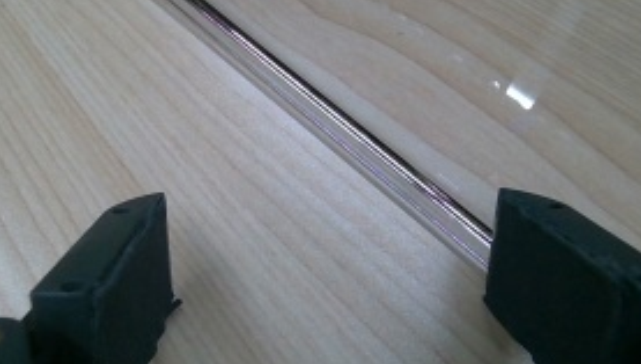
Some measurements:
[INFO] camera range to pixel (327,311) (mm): 103
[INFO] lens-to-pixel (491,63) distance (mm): 140
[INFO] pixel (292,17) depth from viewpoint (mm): 146
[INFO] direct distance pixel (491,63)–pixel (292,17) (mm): 57
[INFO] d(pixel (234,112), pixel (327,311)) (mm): 56
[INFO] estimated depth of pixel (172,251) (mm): 107
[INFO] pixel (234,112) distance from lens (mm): 127
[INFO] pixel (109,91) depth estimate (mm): 129
